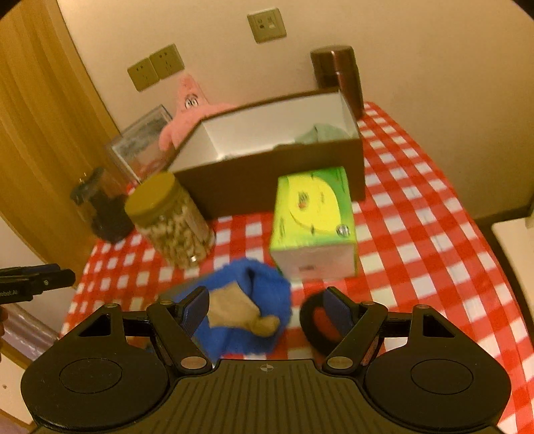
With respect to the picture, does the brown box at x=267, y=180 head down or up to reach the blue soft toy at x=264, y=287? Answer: down
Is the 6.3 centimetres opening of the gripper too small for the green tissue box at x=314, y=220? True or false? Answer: true
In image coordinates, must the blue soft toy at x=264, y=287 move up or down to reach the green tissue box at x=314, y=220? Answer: up
